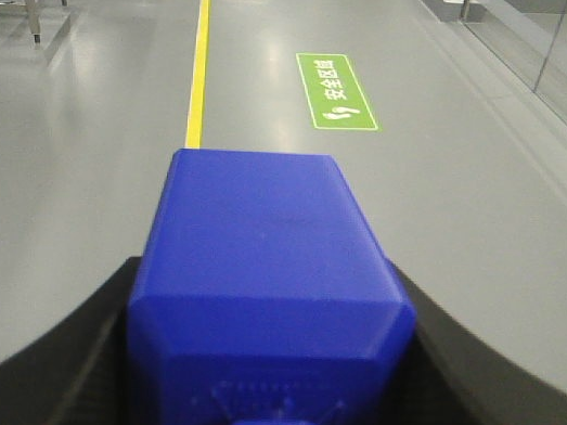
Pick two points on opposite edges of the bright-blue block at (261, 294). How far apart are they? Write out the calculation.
Actual span ≈ 4.6 cm
Edges: (131, 294), (404, 294)
Apparent span = 404 - 131 = 273 px
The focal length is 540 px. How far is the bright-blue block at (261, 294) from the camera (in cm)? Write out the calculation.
Depth = focal length · actual span / apparent span = 540 · 4.6 / 273 = 9.1 cm
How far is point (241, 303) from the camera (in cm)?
8.7
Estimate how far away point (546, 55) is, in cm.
248.2
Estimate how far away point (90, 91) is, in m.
2.320
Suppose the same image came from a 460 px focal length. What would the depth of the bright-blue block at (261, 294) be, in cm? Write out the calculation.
Depth = focal length · actual span / apparent span = 460 · 4.6 / 273 = 7.8 cm
